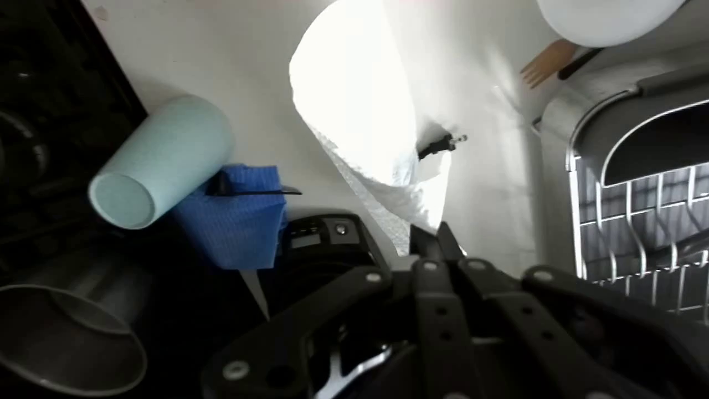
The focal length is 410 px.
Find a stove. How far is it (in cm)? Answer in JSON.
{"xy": [72, 111], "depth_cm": 45.4}
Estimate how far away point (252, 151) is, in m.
0.49
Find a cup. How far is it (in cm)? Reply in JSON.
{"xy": [175, 150], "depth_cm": 37.8}
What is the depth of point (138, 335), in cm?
48.1
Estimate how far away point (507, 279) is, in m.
0.12
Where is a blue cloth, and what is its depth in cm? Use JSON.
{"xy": [232, 225], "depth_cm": 53.0}
